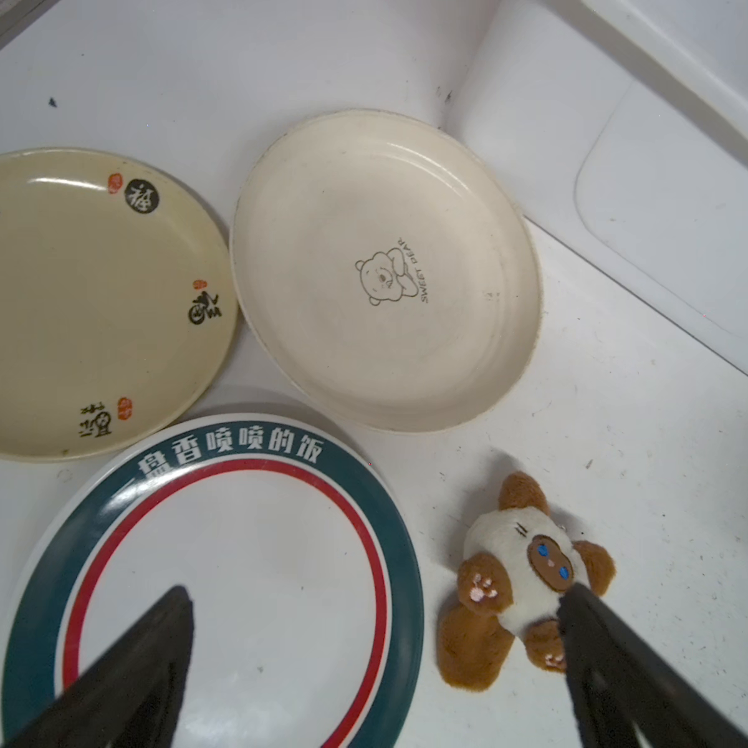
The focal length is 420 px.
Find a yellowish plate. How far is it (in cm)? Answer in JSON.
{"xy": [50, 305], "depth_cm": 21.1}
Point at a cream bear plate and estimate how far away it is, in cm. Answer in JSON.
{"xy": [388, 272], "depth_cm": 27.5}
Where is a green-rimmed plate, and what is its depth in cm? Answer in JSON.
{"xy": [232, 570], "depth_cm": 20.7}
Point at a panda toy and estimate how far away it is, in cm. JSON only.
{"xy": [522, 576], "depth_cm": 21.7}
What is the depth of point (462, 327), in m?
0.284
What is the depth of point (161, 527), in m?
0.202
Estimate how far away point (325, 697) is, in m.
0.206
